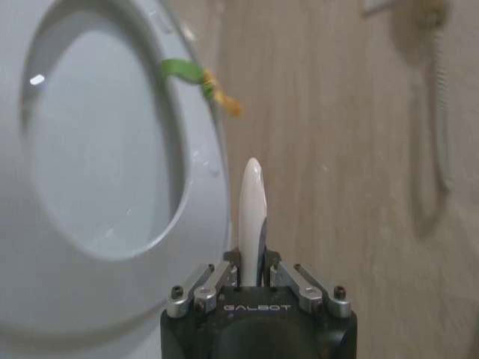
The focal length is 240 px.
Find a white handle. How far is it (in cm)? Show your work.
Position in the image: (252, 217)
Opposite edges: (238, 222), (265, 222)
Apparent size = 265 - 238 = 27 px
True size ≈ 2.2 cm
Depth = focal length * true size / apparent size = 240 * 2.2 / 27 = 19.6 cm
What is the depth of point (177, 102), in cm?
41.3
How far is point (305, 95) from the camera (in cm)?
74.6
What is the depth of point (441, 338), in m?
0.47
